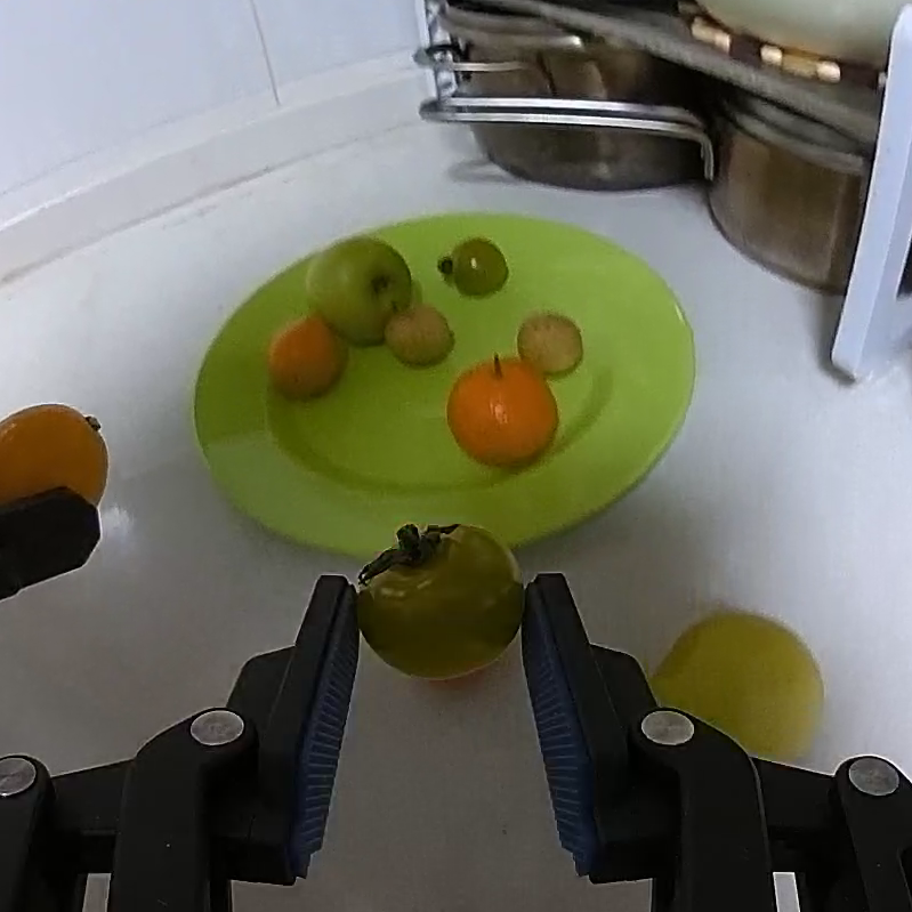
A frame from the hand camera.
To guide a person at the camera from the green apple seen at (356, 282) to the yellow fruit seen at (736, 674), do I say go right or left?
Right
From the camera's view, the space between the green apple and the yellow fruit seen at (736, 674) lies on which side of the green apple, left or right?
Right
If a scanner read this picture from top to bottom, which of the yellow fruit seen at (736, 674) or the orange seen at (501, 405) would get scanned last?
The yellow fruit
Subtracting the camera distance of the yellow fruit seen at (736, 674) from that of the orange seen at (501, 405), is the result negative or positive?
Positive
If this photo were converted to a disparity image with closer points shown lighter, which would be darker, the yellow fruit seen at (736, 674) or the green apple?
The green apple
